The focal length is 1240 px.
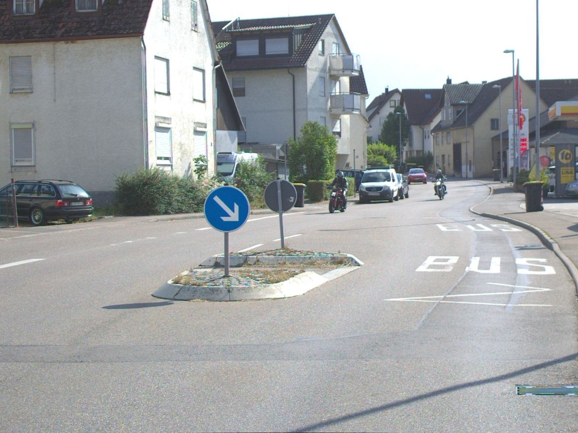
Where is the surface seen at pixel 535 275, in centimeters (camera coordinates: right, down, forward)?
(398, 95, 1996)

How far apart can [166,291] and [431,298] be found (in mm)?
3598

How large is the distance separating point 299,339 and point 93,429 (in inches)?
175

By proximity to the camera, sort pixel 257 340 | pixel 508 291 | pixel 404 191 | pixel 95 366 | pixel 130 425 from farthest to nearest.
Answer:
pixel 404 191 → pixel 508 291 → pixel 257 340 → pixel 95 366 → pixel 130 425

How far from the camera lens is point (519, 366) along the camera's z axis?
410 inches

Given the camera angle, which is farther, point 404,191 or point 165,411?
point 404,191

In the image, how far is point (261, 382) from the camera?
9.51m

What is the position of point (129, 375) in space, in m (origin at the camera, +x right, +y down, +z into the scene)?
(-1.28, 1.26, 9.91)

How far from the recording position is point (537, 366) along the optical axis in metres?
10.4

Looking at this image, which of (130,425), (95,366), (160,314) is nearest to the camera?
(130,425)

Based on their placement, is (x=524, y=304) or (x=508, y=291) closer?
(x=524, y=304)

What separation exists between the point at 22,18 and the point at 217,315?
36108mm

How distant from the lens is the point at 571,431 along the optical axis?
7.73 metres

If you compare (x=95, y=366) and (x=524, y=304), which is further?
(x=524, y=304)

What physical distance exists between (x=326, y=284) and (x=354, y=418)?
362 inches

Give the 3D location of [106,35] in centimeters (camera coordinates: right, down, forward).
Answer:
(-684, -674, 4620)

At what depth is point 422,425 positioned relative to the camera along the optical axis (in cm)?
786

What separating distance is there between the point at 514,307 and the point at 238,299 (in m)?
3.39

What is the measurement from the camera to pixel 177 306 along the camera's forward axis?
14.9 metres

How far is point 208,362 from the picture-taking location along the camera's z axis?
413 inches

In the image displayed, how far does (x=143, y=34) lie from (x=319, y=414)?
3897 centimetres

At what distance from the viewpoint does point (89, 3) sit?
47337mm

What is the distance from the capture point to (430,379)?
9.63 meters
